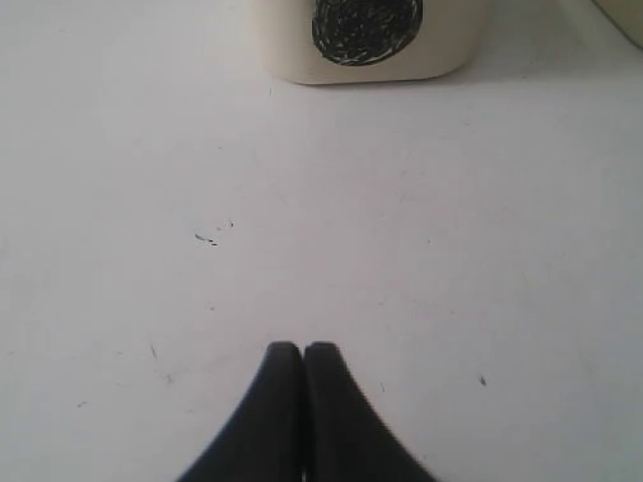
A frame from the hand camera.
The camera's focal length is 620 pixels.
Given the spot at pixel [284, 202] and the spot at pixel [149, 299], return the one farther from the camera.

The spot at pixel [284, 202]

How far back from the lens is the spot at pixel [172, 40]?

476 mm

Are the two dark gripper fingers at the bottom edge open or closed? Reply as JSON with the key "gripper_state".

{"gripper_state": "closed"}

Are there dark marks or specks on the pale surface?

Yes, several small dark marks are scattered across the pale surface.

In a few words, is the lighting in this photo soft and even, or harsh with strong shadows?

Soft and even

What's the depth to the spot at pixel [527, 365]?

267 mm

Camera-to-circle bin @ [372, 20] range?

384 mm

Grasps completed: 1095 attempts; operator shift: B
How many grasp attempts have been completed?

1095 grasp attempts have been completed.

